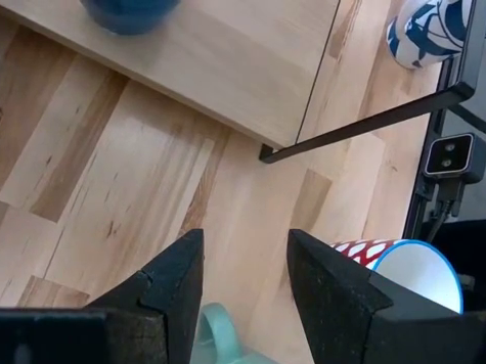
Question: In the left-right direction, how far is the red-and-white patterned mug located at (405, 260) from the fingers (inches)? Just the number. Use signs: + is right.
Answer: +4.8

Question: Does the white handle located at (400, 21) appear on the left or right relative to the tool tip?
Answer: right

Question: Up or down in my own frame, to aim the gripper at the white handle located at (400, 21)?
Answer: up

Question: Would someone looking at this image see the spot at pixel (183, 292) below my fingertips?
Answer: Yes

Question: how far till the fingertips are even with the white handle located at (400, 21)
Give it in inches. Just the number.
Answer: 11.8

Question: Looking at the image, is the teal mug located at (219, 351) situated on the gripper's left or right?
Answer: left

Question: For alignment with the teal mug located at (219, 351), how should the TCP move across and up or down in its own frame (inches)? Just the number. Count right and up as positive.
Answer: [-0.4, -3.9]

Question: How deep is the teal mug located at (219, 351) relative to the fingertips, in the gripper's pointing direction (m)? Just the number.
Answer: 0.051

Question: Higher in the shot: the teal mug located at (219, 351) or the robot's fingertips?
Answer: The robot's fingertips

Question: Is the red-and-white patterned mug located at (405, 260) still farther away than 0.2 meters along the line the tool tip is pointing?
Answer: No

